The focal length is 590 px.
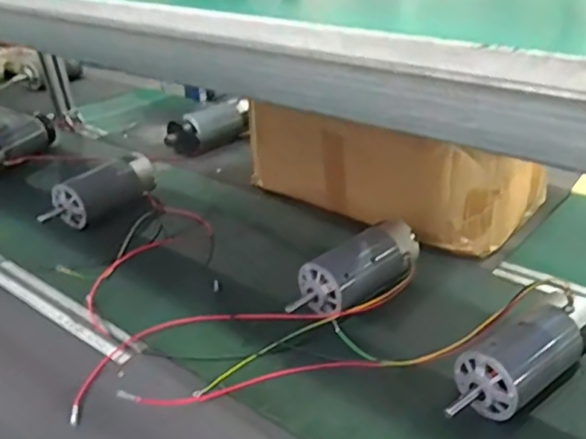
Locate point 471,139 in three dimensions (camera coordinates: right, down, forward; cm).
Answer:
(10.3, -4.5, 33.5)

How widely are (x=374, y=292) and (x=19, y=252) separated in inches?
25.89

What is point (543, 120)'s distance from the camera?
0.984ft

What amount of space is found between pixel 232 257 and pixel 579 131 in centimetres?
72.7

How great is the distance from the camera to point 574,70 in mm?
283

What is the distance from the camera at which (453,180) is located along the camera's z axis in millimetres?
846

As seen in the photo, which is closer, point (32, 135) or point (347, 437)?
point (347, 437)

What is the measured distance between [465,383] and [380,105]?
370mm

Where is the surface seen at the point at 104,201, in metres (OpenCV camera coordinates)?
(-0.340, -0.028, 1.137)

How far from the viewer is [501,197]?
0.847 meters

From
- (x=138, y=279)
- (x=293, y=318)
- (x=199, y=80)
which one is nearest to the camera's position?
(x=199, y=80)

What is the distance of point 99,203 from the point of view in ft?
3.717

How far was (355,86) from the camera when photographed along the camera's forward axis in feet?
1.230

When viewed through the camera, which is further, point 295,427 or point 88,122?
point 88,122

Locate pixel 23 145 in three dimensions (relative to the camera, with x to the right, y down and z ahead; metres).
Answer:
(-0.577, -0.154, 1.373)

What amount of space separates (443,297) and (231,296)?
308 mm

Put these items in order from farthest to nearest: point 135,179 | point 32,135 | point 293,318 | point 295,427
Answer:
point 32,135
point 135,179
point 293,318
point 295,427

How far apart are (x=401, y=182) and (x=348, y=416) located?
38.5cm

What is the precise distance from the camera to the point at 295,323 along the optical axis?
30.59 inches

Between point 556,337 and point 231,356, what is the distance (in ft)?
1.266

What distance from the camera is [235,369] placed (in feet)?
2.317

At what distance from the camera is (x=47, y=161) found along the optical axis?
1.358 m

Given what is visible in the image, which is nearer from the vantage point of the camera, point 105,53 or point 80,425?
point 105,53
